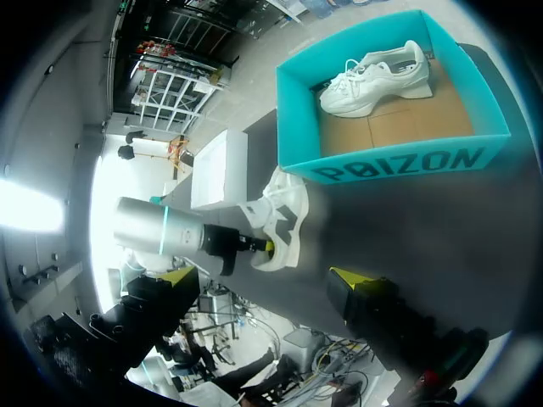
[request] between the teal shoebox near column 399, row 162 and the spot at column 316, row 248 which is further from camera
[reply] The farther one is the spot at column 316, row 248.
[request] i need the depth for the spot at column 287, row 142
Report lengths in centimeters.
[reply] The camera is 33.9 cm from the spot at column 287, row 142.
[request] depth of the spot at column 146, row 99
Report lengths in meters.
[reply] I'd say 2.740 m.
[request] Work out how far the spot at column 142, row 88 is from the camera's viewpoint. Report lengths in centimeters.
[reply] I'd say 270.7 cm.
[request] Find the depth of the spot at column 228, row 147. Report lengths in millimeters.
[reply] Its depth is about 630 mm.
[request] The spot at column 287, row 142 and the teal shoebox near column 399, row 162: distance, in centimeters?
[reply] It comes to 21.3 cm.
